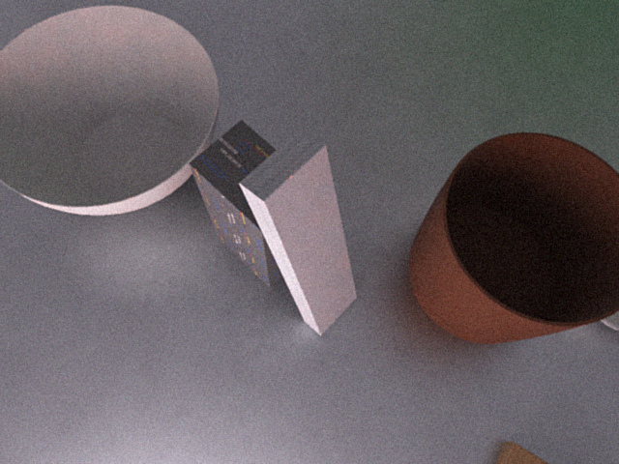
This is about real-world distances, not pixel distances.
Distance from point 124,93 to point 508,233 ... 511mm
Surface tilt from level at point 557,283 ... 85°
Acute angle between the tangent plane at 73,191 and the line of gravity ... 38°
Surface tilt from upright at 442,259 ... 1°
